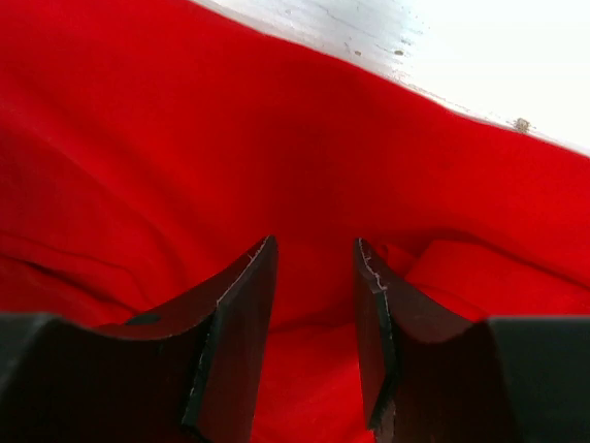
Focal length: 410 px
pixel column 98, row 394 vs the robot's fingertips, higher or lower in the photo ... lower
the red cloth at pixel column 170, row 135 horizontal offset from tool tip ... left by 5.8 centimeters
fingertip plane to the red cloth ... 4.0 centimeters
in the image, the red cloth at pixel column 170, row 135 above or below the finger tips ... above
